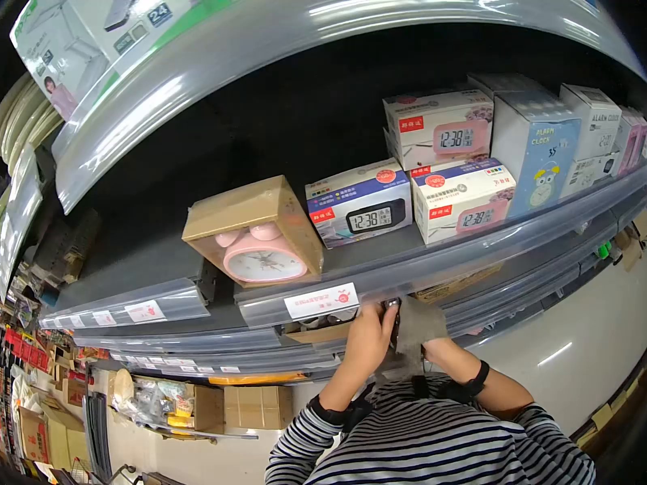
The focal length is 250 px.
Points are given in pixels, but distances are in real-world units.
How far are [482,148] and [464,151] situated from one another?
31 mm

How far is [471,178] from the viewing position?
9.38 inches

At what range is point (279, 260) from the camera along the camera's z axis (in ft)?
1.02

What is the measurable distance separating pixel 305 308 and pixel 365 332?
10.6 centimetres

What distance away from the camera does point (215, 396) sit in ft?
4.13

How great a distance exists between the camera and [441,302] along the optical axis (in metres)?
0.52

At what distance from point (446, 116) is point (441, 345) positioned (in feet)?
1.04

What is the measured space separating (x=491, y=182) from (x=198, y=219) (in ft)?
1.08

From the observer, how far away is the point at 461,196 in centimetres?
23.4

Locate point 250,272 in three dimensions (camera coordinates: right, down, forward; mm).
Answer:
(-97, 41, 322)

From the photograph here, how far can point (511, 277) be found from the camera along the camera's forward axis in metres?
0.50

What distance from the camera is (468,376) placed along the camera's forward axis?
31.1 centimetres

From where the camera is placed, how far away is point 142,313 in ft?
1.03

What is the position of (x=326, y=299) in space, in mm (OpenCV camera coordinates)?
(5, 75, 323)

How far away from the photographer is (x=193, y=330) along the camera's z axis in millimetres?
512

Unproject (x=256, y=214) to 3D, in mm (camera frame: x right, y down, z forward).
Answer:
(-62, -26, 224)

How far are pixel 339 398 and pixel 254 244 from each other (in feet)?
0.88
